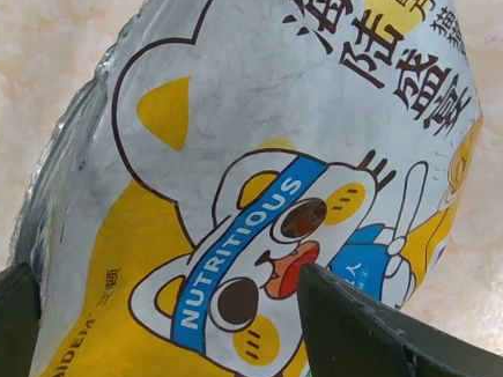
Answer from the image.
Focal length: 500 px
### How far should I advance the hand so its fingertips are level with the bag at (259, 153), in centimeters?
4.9 centimeters ahead.

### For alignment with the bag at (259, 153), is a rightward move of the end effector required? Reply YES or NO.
YES

